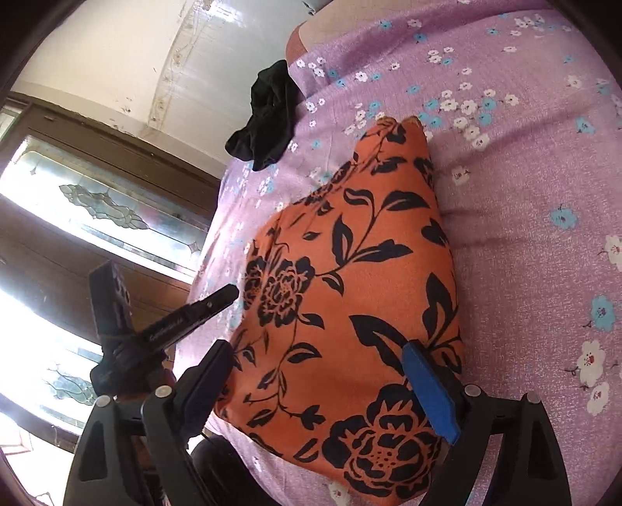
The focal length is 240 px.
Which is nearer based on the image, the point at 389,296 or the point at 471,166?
the point at 389,296

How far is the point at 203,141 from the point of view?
1.04m

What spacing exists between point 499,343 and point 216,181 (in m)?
1.37

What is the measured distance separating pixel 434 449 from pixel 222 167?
143.7cm

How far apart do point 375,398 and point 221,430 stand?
0.32 m

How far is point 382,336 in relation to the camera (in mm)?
128

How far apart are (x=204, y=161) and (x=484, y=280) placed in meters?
1.38

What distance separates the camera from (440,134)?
20.1 cm

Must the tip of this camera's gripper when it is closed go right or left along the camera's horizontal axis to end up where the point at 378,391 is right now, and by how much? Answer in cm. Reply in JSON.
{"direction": "right", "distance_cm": 3.3}

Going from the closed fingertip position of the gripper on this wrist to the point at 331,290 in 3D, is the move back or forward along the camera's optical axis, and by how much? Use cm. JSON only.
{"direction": "forward", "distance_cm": 3.8}

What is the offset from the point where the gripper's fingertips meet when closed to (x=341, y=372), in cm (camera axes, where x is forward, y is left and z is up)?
(0.6, -1.5, -2.3)

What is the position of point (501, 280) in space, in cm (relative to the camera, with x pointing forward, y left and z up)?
(12.4, -12.4, -0.4)

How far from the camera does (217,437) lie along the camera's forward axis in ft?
0.99

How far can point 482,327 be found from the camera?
0.409 ft

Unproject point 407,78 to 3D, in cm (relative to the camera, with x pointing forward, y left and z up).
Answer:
(26.9, -14.9, 31.5)

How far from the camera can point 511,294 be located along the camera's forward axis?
4.55 inches

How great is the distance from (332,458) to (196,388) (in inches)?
3.47

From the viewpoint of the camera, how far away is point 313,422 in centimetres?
12.7

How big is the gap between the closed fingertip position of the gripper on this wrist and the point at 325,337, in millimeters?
27

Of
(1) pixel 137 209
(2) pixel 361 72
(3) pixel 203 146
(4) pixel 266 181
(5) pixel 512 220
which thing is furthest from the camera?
(3) pixel 203 146

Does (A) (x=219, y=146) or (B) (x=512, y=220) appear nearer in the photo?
(B) (x=512, y=220)

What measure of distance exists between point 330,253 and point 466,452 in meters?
0.16

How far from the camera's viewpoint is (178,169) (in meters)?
1.03

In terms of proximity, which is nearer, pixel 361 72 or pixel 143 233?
pixel 361 72

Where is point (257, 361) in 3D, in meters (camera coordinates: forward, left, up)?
(0.193, 0.050, -0.076)

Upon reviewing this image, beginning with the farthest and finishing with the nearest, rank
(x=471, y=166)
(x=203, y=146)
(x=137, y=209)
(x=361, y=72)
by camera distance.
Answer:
(x=203, y=146) > (x=137, y=209) > (x=361, y=72) > (x=471, y=166)

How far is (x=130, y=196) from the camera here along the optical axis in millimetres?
867
